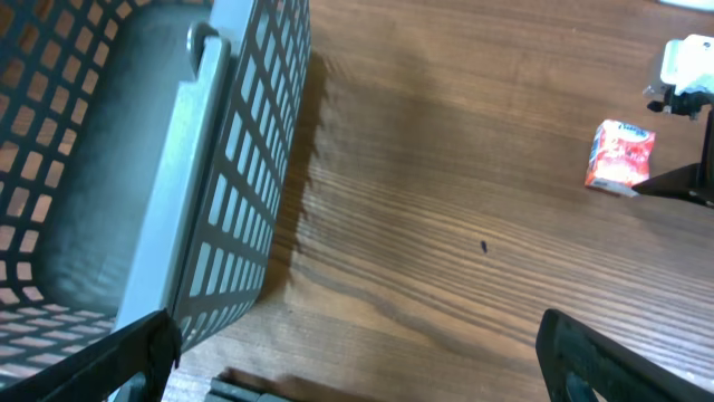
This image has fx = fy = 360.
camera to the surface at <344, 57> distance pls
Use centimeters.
46.0 cm
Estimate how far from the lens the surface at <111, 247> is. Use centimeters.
37.6 cm
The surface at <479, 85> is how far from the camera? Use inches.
17.5 in
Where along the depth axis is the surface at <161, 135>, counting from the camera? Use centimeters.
40.5 cm
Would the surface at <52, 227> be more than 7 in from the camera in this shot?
Yes
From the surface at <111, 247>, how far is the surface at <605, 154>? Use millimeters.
532 mm
